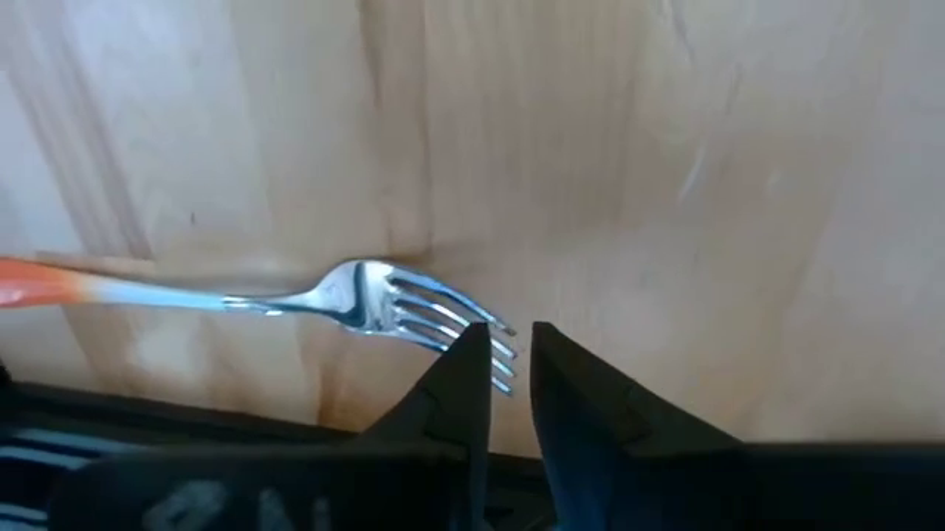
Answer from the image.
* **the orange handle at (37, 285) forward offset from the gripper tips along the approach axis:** 46 mm
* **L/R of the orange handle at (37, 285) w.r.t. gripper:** left
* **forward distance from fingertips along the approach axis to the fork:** 30 mm
